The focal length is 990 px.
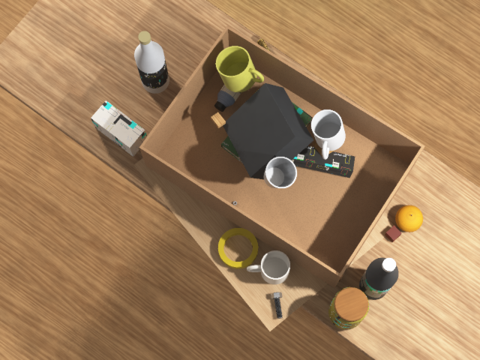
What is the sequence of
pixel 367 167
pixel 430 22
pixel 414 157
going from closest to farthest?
pixel 414 157 < pixel 367 167 < pixel 430 22

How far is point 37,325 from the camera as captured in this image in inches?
137.16

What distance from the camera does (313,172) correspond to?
2655 millimetres

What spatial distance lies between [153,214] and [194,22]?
1.00m

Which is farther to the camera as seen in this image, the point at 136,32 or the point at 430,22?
the point at 430,22

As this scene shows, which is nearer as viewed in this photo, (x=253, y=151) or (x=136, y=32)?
(x=253, y=151)

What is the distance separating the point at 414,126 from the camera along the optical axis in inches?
144.22

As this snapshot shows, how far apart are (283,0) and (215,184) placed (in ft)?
4.49

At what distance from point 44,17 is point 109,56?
0.723ft

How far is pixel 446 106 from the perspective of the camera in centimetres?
368.3

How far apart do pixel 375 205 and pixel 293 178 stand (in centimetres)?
28.9

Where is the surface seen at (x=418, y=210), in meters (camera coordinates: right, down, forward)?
(0.464, 0.079, 2.573)

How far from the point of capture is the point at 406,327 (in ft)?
8.36

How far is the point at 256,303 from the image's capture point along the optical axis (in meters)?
2.57

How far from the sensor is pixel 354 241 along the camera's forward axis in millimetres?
2604

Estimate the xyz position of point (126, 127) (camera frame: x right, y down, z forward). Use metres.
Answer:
(-0.300, -0.138, 2.615)

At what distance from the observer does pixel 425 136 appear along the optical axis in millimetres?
3653
